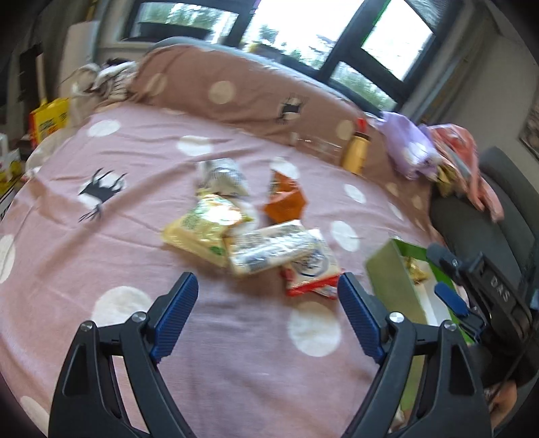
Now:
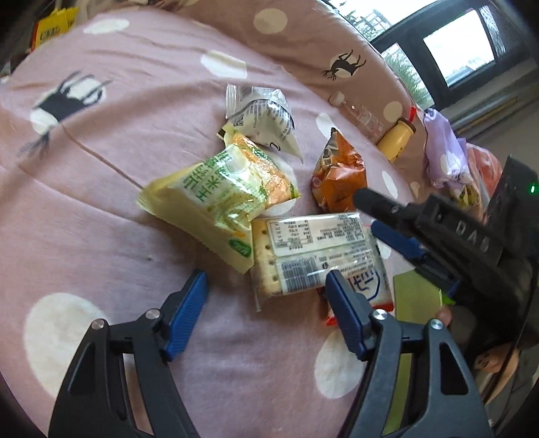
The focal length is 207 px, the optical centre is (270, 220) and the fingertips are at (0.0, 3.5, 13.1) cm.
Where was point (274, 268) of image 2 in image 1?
[239, 261]
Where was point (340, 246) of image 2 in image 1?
[283, 242]
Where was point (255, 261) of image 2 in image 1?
[227, 259]
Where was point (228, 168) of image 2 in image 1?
[202, 212]
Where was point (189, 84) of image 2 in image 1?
[173, 168]
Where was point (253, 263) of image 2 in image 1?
[226, 259]
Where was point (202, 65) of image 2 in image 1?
[180, 150]
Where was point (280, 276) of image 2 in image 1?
[244, 264]
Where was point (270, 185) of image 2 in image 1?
[228, 216]
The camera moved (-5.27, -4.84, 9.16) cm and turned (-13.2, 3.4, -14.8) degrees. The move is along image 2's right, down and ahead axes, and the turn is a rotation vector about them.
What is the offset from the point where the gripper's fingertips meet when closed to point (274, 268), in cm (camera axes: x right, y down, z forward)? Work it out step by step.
In image 1: (239, 261)
Lens distortion: small
Without the rotation = (239, 261) rotated by (13.2, -3.4, 14.8) degrees = (224, 203)
Disparity in y = 203 - 268 = -65 px
Pixels from centre = 203 - 220 = -17 px
Depth = (focal length * move down - pixels from centre * move ahead) / disparity = (207 * (-4.84) - (-17) * 9.16) / (-65) = (-1001.88 - (-155.72)) / (-65) = -846.16 / (-65) = 13.0 cm
Right of the camera = (x - centre x) * depth / focal length = (274 - 270) * 13.0 / 207 = 0.3 cm
Down from the camera = (y - centre y) * depth / focal length = (268 - 220) * 13.0 / 207 = 3.0 cm
Offset = (right, down, depth) - fingertips = (0.3, 3.0, 13.0) - (0.0, 3.5, 13.1) = (0.3, -0.5, -0.1) cm
Between the fingers? yes
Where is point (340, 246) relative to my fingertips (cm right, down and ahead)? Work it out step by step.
In image 1: (283, 242)
Lens distortion: small
Without the rotation = (283, 242) rotated by (13.2, -3.4, 14.8) degrees = (271, 196)
Disparity in x = 271 - 340 = -69 px
Pixels from centre = 271 - 270 = 1 px
Depth = (focal length * move right - pixels from centre * move ahead) / disparity = (207 * (-5.27) - 1 * 9.16) / (-69) = (-1090.89 - 9.16) / (-69) = -1100.05 / (-69) = 15.9 cm
Right of the camera ~ 5.6 cm
Down from the camera ~ 2.2 cm
Offset = (right, down, depth) - fingertips = (5.6, 2.2, 15.9) - (0.0, 3.5, 13.1) = (5.6, -1.3, 2.8) cm
Between the fingers? no
